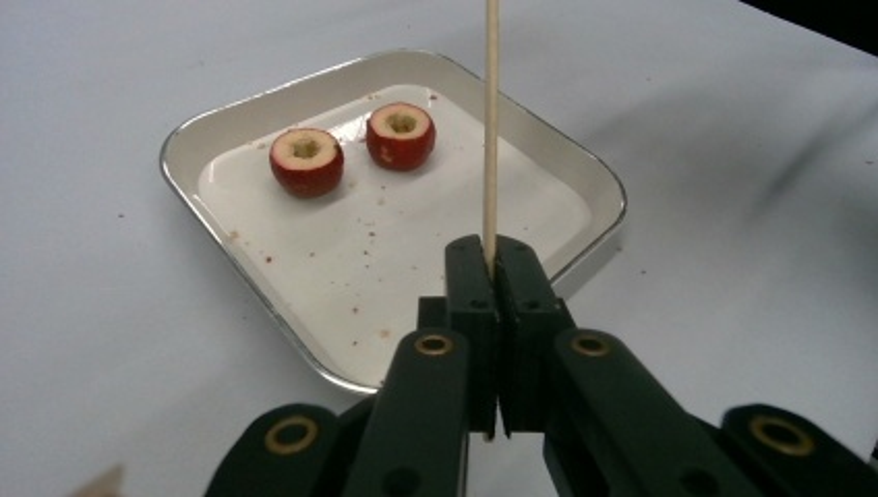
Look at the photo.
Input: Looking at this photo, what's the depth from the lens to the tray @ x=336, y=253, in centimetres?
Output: Close to 17.2 cm.
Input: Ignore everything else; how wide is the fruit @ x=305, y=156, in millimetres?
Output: roughly 28 mm
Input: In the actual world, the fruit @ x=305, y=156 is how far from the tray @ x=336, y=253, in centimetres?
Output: Around 4.8 cm, point to point.
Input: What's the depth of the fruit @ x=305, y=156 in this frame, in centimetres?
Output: It's roughly 19.0 cm from the lens.
